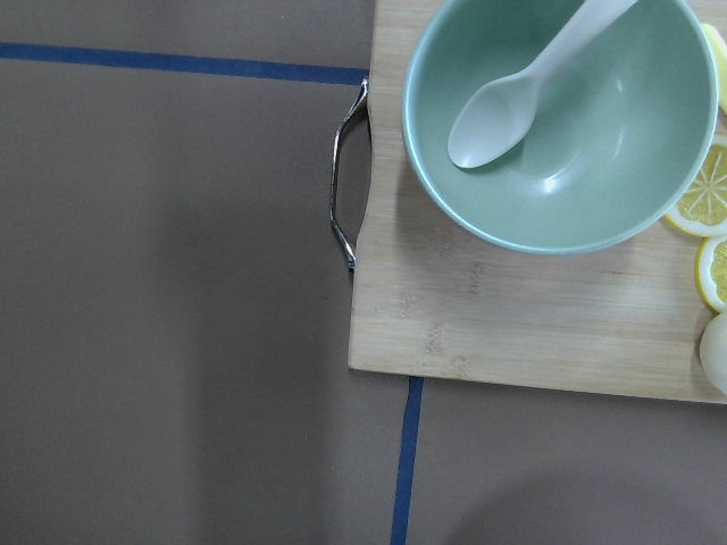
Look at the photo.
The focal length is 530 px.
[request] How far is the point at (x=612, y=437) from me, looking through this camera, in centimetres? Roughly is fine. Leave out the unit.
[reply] 33
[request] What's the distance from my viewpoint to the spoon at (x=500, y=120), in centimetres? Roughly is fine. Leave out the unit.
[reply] 27
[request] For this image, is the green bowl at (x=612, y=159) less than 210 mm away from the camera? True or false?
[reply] false
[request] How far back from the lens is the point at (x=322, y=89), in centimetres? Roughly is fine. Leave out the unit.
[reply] 33
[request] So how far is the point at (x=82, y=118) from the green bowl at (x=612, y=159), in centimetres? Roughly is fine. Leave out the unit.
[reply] 32
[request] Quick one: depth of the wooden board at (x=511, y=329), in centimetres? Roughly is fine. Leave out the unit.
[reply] 32
